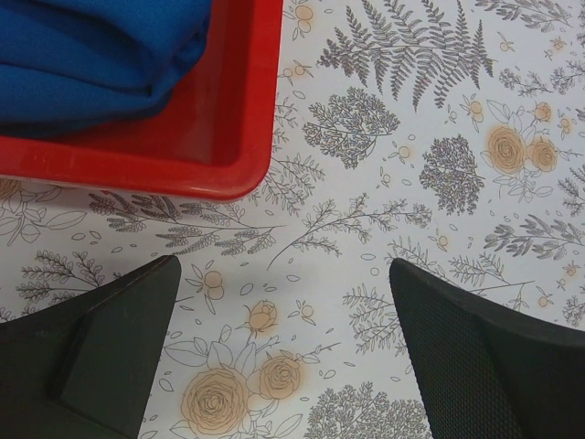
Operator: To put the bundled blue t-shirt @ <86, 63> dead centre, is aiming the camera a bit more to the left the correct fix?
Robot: yes
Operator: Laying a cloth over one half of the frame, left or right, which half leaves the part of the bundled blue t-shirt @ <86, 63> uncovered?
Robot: right
